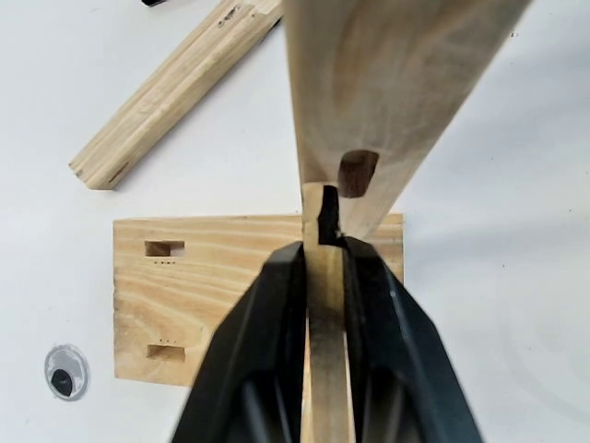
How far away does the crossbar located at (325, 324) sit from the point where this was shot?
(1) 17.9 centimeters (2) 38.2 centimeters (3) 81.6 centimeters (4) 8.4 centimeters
4
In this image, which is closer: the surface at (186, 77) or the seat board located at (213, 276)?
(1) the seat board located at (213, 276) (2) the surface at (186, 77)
1
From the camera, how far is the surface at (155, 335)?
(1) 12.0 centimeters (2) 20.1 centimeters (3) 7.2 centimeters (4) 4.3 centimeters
2
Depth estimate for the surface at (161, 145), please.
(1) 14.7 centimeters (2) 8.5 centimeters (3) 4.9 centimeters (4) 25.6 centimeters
4
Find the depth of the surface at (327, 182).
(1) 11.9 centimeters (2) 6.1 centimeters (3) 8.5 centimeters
3
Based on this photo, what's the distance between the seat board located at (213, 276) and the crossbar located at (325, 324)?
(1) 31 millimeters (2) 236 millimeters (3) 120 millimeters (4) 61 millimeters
3
